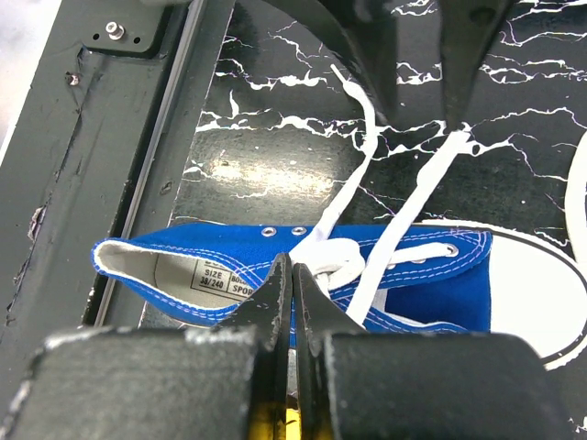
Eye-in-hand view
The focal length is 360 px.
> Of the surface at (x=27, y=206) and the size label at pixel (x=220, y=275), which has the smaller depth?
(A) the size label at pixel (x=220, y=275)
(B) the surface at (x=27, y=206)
A
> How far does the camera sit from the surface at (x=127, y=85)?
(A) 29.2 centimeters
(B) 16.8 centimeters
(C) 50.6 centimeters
A
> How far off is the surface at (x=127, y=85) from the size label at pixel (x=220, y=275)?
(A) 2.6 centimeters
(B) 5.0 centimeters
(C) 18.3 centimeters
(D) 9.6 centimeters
C
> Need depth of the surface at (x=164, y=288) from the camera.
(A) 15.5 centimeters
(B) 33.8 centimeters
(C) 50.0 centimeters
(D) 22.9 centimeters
D
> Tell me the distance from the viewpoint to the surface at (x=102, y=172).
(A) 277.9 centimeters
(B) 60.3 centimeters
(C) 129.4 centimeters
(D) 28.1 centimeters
D
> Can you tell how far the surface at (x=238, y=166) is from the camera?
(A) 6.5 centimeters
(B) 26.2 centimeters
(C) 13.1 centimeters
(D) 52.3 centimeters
B
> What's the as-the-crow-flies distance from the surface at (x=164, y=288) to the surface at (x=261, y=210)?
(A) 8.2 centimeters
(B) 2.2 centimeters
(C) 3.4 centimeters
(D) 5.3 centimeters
A
